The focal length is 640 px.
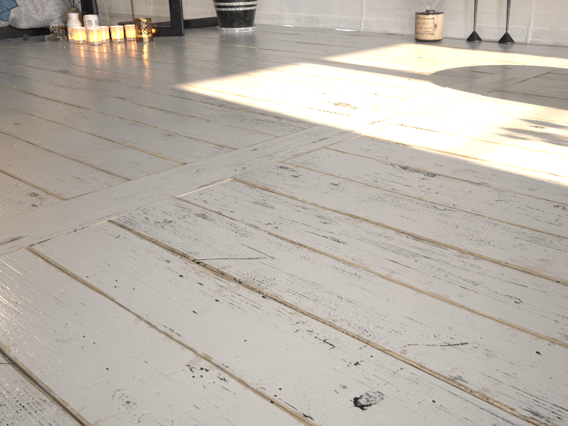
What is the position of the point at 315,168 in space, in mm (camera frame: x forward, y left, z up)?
(1502, -73, 105)

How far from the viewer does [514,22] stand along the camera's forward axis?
3484 mm

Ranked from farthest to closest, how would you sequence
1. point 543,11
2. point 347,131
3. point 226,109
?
point 543,11, point 226,109, point 347,131

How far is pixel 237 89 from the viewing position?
242cm

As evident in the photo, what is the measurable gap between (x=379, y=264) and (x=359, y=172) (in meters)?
0.47

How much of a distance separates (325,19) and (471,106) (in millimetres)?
2617

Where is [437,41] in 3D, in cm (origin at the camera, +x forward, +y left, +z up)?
(357, -89, 98)

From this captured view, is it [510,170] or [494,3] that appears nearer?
[510,170]

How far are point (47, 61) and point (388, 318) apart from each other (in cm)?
288

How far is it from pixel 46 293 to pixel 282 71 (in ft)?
6.46

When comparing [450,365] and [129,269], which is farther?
[129,269]

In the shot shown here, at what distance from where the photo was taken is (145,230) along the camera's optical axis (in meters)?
1.20

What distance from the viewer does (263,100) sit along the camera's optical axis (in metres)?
2.23

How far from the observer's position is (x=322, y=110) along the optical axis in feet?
6.75

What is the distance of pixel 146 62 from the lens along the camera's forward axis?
124 inches

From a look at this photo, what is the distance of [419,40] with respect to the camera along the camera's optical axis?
3.58 metres

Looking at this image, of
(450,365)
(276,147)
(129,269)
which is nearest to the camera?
(450,365)

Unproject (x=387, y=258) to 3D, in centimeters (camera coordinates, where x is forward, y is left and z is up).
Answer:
(105, -17, -7)

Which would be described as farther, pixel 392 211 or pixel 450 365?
pixel 392 211

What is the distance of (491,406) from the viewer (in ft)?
2.34

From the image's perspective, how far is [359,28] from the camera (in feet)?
13.9

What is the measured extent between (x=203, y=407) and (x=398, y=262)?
0.43 meters

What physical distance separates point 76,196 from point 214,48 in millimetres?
2306
